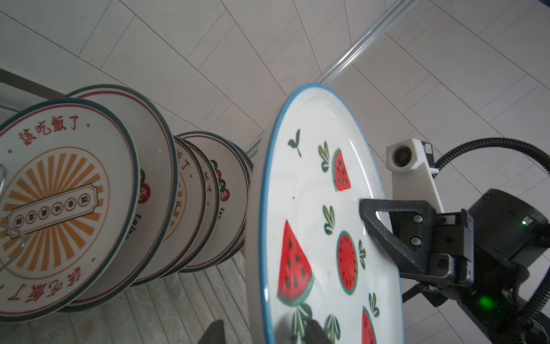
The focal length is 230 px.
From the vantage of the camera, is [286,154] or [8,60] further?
[8,60]

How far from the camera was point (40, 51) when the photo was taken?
39.8cm

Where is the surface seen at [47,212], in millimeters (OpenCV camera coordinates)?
(-202, 33, 194)

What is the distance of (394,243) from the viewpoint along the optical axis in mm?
206

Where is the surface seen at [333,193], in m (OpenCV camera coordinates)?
(0.040, 0.015, 0.164)

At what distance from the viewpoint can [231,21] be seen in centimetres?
55.3

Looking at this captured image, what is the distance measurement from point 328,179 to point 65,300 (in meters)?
0.21

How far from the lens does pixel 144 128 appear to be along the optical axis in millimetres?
218

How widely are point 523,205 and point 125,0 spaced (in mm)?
620

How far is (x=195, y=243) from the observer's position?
0.27m

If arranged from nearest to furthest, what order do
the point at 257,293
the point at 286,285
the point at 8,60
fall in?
the point at 257,293 < the point at 286,285 < the point at 8,60

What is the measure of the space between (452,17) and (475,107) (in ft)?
0.87

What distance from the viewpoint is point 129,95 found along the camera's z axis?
0.23 meters

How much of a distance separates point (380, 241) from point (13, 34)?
0.58 m

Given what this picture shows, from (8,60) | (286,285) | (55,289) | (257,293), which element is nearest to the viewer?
(257,293)

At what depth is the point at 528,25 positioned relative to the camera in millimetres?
674

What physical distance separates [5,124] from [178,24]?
371 millimetres

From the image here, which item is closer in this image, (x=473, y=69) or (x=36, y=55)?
(x=36, y=55)

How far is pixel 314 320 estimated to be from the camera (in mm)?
87

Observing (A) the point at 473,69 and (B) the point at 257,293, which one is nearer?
(B) the point at 257,293

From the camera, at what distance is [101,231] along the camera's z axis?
7.20 inches

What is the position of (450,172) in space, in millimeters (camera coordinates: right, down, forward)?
(479, 5, 667)

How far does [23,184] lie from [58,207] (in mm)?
48
